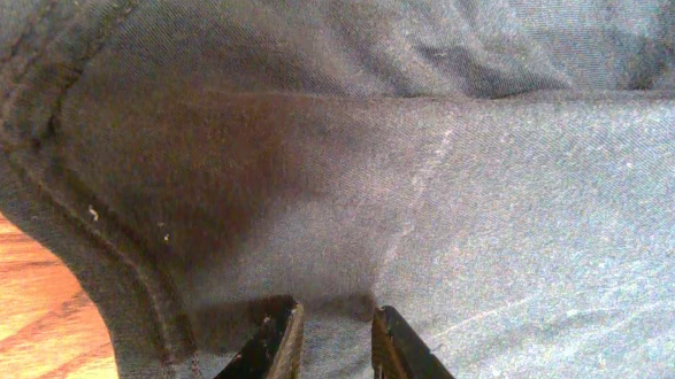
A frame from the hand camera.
what is distance of the spot at pixel (x=516, y=312) to the camera
(Unit: mm) Answer in JSON.
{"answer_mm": 115}
I'd like the distance from the camera to the spot at pixel (x=546, y=358). (Unit: mm) Answer in JSON.
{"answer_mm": 124}
What is the depth value of the spot at pixel (x=224, y=232) (mm)? Answer in JSON.
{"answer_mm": 91}
Let me know the depth of the spot at pixel (x=92, y=366). (Unit: mm) Answer in JSON.
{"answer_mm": 93}
Depth of the spot at pixel (x=231, y=293) from the viewer (mm)? Answer in JSON.
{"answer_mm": 94}
Guess how far the spot at pixel (x=220, y=248) is from the lens. (Unit: mm) Answer in JSON.
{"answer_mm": 92}
Is the spot at pixel (x=209, y=110) out past 50 mm from the camera? Answer in JSON.
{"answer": true}
